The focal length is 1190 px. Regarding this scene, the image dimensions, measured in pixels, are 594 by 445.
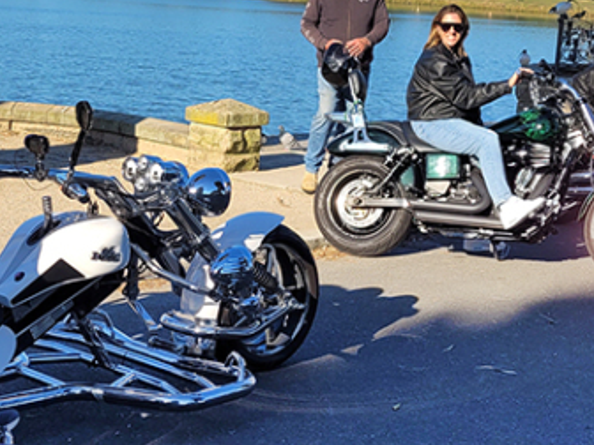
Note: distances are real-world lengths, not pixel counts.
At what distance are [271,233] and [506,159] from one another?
9.98 feet

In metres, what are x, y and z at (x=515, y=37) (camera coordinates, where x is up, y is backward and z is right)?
(6.93, -46.04, 8.08)

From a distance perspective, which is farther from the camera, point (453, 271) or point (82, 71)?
point (82, 71)

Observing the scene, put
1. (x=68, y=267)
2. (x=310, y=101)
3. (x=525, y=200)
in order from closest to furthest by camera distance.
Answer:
(x=68, y=267) < (x=525, y=200) < (x=310, y=101)

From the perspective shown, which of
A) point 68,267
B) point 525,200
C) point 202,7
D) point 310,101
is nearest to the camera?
point 68,267

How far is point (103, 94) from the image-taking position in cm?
2264

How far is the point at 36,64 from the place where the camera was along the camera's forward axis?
2811cm

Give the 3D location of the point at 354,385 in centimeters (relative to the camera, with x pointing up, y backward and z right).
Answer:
(-71, -526, 24)

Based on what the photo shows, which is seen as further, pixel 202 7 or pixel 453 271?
pixel 202 7

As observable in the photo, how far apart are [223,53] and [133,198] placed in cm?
3100

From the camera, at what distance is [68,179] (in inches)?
162

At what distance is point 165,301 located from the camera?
20.8 feet

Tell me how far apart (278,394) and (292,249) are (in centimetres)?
66

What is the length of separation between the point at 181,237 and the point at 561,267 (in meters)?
3.82

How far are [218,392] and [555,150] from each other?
397 centimetres

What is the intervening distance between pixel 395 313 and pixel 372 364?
964 millimetres

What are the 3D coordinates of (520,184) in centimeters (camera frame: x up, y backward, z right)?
(24, -781, 140)

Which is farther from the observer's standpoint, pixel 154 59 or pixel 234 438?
pixel 154 59

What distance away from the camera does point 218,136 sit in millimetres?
10324

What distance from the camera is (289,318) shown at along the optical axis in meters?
5.41

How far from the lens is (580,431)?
4.90 metres

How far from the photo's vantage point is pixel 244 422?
187 inches

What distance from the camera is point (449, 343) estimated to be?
6.00 meters
